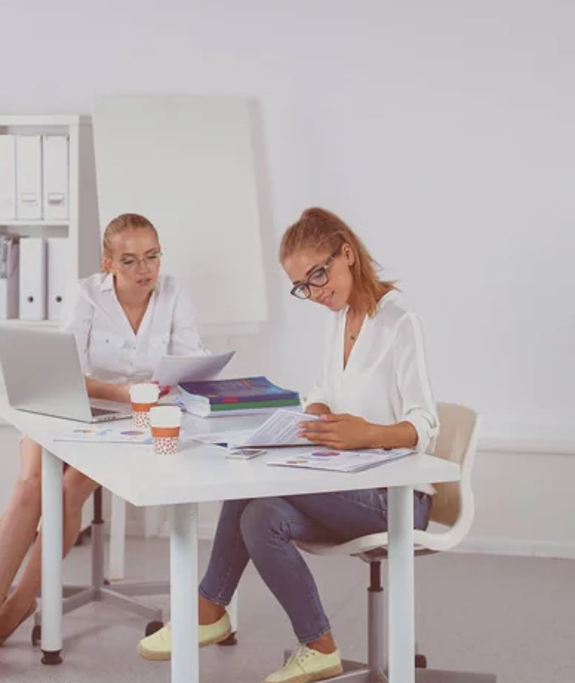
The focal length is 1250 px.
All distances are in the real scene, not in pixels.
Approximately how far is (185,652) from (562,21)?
10.6 feet

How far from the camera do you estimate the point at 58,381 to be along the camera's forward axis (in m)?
3.24

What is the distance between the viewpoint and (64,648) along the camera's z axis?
3658mm

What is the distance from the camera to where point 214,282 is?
4882 mm

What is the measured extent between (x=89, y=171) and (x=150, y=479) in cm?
280

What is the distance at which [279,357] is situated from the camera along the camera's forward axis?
516 cm

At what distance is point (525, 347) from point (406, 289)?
1.72ft

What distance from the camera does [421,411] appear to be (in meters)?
2.91

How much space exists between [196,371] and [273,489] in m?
0.89

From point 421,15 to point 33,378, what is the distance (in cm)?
245

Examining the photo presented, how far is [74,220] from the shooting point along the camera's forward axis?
4881 mm

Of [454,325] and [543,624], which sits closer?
[543,624]

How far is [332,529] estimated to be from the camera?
2.96 m

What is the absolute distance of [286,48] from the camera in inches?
200

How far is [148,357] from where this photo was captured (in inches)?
154

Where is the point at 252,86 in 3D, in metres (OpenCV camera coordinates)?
(-0.14, -1.03, 5.11)

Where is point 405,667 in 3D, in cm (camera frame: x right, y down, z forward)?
(25, 70, 269)

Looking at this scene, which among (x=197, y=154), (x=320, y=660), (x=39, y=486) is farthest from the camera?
(x=197, y=154)

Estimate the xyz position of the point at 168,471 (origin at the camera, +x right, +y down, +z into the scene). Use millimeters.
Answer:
(-239, 261, 2512)

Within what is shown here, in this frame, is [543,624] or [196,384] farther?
[543,624]

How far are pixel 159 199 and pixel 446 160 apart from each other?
1.14 m

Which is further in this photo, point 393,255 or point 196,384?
point 393,255

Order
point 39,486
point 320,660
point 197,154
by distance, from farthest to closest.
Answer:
point 197,154
point 39,486
point 320,660
